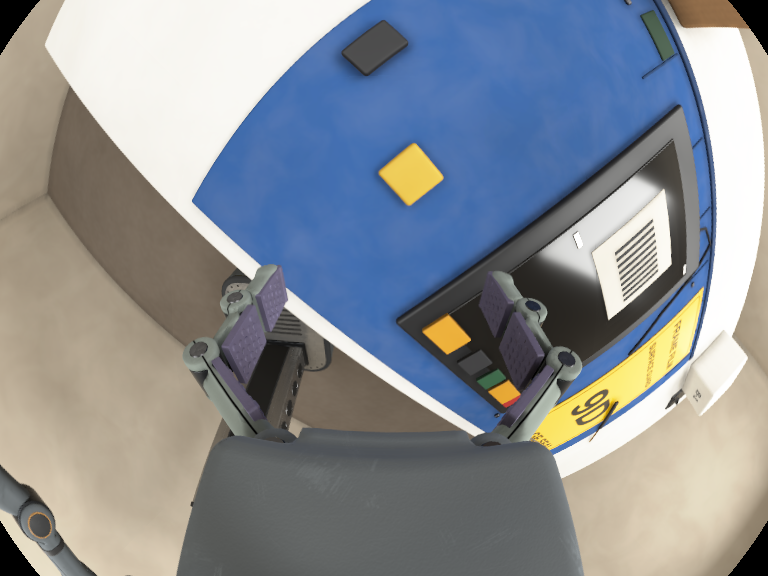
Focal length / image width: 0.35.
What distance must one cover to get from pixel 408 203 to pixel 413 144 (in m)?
0.050

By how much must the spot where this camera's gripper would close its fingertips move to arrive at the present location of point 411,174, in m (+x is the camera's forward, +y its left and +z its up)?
(0.065, -0.022, 0.090)

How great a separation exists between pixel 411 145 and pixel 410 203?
49 mm

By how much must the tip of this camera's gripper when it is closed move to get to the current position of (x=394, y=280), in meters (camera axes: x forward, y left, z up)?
(0.127, -0.010, 0.006)

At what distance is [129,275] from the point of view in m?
1.122

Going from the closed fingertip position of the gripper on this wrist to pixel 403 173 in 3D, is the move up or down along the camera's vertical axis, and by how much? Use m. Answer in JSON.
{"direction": "up", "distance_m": 0.091}

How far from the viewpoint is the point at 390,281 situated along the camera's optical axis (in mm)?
268

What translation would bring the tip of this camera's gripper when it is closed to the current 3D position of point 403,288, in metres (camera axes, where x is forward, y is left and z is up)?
(0.132, -0.019, -0.002)

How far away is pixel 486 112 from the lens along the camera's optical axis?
0.178 meters

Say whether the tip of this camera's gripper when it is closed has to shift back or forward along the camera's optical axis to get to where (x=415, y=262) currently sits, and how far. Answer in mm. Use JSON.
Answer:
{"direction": "forward", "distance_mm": 116}

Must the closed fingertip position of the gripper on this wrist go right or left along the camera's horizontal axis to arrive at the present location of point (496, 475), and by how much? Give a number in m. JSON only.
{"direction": "right", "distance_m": 0.021}

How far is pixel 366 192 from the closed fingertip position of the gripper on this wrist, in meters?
0.113

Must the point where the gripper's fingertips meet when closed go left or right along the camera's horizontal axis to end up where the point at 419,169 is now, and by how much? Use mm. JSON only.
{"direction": "right", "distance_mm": 28}

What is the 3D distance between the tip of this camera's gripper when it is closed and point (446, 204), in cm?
12.3

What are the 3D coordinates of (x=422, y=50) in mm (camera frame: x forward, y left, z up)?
(152, -30, 185)

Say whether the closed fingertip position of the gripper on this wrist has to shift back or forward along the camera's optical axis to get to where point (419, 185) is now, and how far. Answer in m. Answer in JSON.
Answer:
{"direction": "forward", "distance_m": 0.070}

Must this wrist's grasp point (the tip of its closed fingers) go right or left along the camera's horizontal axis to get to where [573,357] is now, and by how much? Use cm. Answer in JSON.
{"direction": "right", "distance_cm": 7.0}

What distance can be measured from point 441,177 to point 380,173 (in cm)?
5.0

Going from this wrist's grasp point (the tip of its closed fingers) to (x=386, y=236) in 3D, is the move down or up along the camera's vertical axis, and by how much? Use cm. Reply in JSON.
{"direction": "up", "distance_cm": 4.5}

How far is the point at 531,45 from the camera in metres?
0.138
